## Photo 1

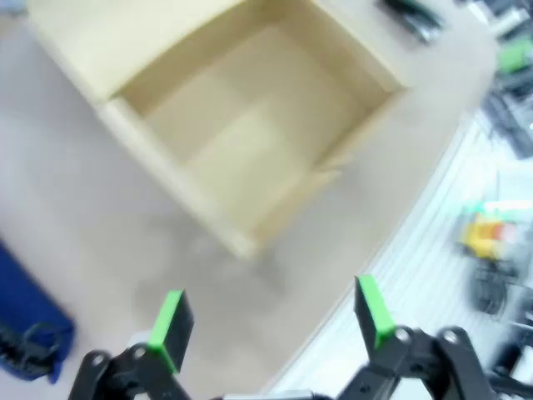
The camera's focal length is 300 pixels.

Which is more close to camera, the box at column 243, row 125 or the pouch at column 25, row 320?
The pouch
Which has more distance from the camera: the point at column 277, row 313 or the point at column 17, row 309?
The point at column 277, row 313
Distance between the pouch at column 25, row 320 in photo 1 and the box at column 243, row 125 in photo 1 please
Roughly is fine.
33 centimeters
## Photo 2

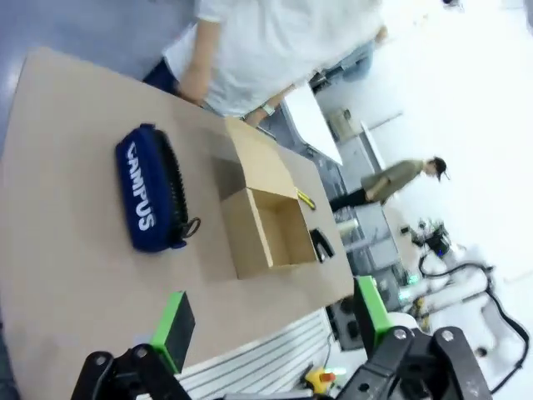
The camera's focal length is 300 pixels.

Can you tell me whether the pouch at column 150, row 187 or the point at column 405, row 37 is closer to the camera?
The pouch at column 150, row 187
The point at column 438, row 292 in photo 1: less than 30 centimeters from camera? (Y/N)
N
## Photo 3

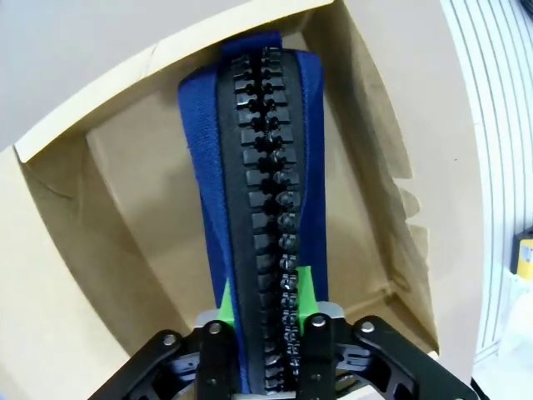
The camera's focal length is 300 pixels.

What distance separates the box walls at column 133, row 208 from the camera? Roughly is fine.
22 centimeters
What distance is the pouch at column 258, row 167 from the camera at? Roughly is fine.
10 centimeters
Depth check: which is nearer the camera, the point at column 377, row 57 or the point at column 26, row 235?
The point at column 26, row 235
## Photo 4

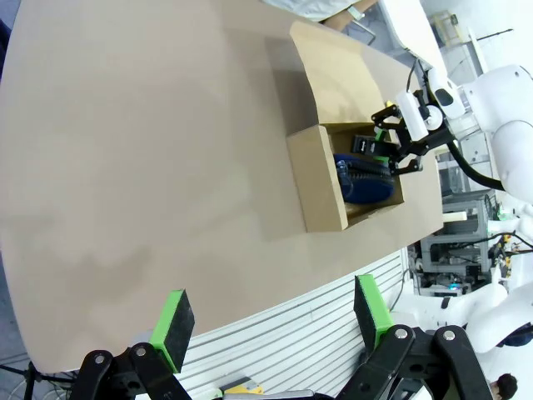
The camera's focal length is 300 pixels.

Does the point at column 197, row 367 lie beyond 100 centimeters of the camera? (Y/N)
N
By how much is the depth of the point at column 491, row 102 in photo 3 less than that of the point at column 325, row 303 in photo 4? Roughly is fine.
41 centimeters
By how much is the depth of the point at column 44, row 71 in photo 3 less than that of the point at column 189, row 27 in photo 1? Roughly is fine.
7 centimeters
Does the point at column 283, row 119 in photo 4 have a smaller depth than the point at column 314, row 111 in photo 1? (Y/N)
N
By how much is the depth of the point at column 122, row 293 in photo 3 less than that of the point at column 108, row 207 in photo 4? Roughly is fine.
17 centimeters
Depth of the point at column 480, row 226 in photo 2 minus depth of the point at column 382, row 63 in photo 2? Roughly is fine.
-93 centimeters
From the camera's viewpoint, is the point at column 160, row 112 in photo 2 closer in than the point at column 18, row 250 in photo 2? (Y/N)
N
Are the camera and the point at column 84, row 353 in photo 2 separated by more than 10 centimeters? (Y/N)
Y
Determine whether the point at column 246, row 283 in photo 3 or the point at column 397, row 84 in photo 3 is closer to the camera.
The point at column 246, row 283 in photo 3
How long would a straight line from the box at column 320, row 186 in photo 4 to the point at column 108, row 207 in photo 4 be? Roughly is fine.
33 centimeters
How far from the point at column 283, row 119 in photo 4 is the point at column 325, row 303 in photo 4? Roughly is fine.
48 centimeters
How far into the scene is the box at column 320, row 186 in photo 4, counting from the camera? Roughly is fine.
51 centimeters
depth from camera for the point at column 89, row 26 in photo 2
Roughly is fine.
145 centimeters
